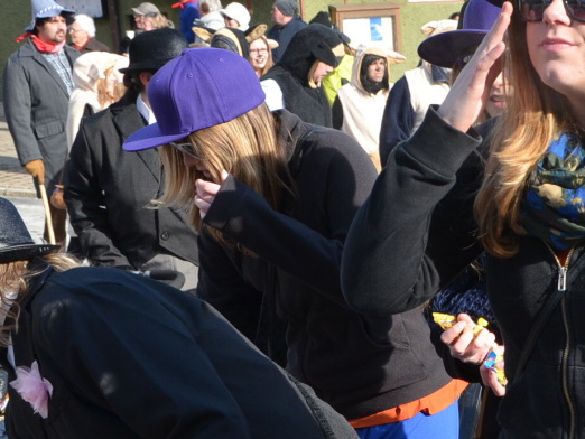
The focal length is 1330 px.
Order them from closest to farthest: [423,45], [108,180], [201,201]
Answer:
1. [201,201]
2. [423,45]
3. [108,180]

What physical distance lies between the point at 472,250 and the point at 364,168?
42.5 inches

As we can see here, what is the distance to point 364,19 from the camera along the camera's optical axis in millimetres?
19579

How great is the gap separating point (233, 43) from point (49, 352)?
7.85 metres

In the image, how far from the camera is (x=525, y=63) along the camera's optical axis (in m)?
2.31

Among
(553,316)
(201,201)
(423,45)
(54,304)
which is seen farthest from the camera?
(423,45)

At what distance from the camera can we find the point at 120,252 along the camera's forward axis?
5916mm

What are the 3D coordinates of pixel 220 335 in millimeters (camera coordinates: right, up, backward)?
(-145, -233, -2673)

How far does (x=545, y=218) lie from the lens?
2.14 meters

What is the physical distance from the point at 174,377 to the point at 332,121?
8.51m

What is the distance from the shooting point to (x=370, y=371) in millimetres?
3428

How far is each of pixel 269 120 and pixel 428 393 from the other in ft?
2.74

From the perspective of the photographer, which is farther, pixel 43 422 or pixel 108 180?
pixel 108 180

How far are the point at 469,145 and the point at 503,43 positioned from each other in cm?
20

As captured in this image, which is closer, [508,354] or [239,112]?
[508,354]

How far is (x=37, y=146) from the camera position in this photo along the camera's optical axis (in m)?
10.3

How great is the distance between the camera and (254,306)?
3.88 meters

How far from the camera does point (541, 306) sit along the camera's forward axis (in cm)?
218

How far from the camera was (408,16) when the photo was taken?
20010 millimetres

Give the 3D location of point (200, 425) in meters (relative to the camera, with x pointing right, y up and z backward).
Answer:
(-0.17, -0.37, -2.41)

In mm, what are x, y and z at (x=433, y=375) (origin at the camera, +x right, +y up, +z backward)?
(373, -415, -3501)

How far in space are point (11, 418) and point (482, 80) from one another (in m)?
1.24

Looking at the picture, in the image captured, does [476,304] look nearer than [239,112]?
Yes
